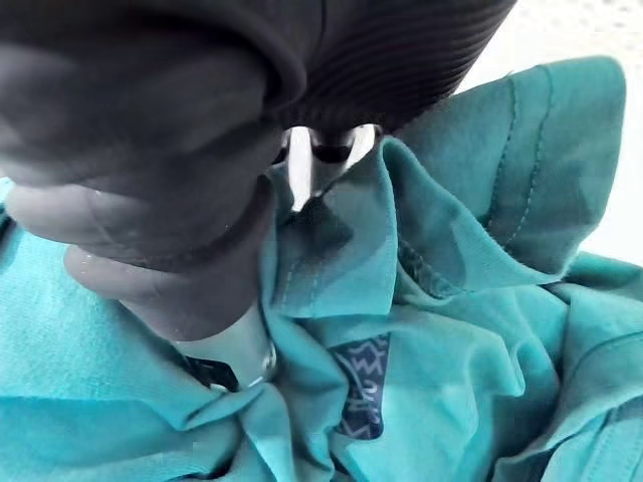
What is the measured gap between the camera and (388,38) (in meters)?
0.065

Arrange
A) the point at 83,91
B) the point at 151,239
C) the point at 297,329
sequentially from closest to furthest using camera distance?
the point at 83,91 < the point at 151,239 < the point at 297,329

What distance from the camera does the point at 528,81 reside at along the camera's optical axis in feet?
0.226

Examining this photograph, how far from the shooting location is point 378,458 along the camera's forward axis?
9.2 centimetres

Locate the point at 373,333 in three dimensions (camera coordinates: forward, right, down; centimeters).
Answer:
(8.8, 1.8, 2.3)

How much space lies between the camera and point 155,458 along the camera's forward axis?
75mm

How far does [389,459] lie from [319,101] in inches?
4.13

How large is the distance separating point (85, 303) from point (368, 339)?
0.072 metres

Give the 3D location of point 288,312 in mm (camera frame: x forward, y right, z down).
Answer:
(78, -6, 15)

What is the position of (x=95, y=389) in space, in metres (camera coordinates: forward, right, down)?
(0.067, -0.048, 0.030)

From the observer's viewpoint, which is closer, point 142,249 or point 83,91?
point 83,91

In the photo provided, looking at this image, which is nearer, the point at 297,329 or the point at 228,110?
the point at 228,110

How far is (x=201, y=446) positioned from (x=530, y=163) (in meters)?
0.104

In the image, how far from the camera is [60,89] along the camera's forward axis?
0.038 meters

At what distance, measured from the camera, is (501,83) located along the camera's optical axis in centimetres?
7.0

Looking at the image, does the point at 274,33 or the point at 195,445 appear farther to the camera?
the point at 195,445

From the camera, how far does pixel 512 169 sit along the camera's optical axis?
6.8 cm

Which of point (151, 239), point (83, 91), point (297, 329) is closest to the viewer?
point (83, 91)

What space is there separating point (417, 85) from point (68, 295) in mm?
96

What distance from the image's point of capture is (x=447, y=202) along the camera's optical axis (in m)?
0.068

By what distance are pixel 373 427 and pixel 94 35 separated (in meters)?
0.106

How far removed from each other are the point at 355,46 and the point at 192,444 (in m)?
0.102

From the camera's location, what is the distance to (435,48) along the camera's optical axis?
0.070 meters
